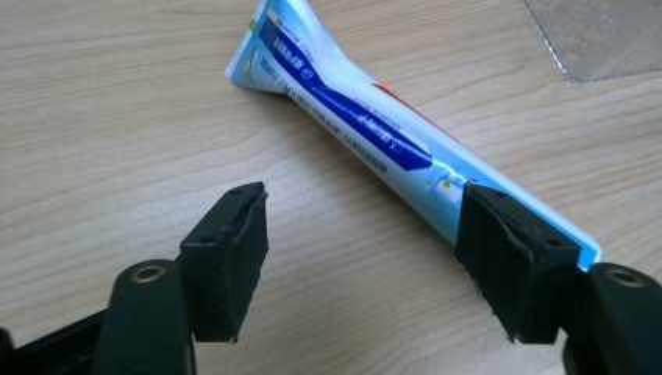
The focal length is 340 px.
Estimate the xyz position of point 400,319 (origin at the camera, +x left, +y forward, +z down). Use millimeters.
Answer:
(-29, 141, 55)

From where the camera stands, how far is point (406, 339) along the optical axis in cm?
13.9

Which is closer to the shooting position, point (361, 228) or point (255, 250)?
point (255, 250)

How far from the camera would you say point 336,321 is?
14.0 cm

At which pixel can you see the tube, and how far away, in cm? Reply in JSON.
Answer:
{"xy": [352, 117], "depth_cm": 13.4}

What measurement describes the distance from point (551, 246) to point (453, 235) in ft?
0.173

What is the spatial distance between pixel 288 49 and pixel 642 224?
0.614 ft

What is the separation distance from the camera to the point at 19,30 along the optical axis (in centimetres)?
18.5

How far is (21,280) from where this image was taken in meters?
0.138

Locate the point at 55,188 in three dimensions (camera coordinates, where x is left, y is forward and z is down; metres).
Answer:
(0.126, 0.153, 0.000)

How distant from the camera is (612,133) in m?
0.182

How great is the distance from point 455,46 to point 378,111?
100 mm

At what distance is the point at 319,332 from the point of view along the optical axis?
138 millimetres

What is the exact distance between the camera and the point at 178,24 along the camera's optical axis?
193 millimetres

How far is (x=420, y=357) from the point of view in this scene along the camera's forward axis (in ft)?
0.449

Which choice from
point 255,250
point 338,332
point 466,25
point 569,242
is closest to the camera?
point 569,242

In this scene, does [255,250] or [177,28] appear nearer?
[255,250]
